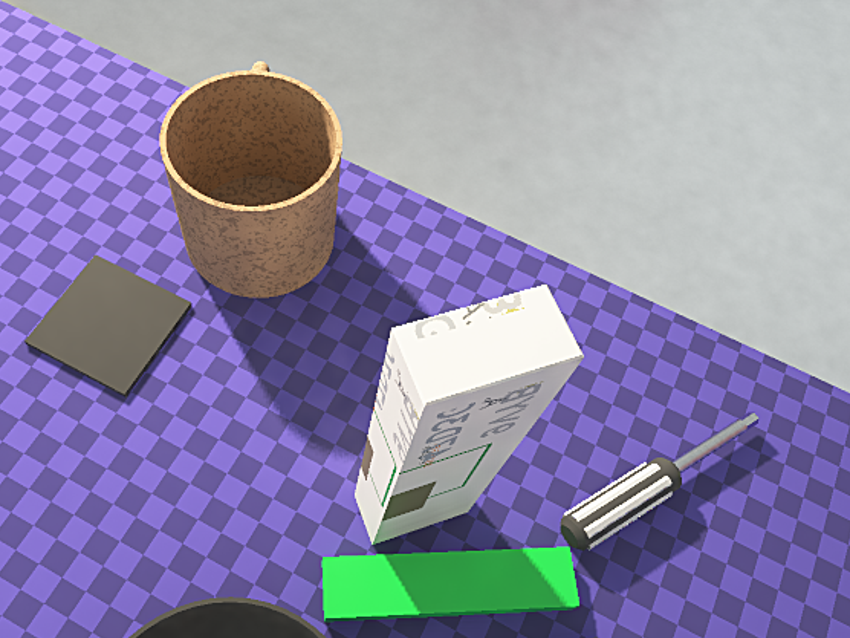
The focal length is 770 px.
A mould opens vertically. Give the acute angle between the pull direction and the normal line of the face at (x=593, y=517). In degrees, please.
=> About 7 degrees.
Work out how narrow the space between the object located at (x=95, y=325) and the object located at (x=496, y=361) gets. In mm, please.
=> About 136mm.
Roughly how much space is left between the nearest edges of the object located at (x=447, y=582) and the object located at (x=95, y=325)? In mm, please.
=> About 141mm.
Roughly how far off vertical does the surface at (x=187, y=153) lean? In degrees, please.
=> About 1 degree.
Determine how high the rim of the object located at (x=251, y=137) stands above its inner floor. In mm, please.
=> About 83mm.
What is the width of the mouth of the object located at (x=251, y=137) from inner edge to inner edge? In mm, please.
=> About 88mm.
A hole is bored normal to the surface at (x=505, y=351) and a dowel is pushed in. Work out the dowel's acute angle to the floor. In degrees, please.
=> About 90 degrees.
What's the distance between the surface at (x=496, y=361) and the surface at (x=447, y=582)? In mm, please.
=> About 179mm.
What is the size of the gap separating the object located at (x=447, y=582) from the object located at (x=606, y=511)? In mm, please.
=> About 4mm.
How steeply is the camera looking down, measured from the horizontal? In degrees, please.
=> About 60 degrees.
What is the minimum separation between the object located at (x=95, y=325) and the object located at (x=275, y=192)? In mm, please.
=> About 19mm.
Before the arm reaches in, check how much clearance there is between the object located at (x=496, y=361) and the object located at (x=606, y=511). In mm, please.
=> About 47mm.
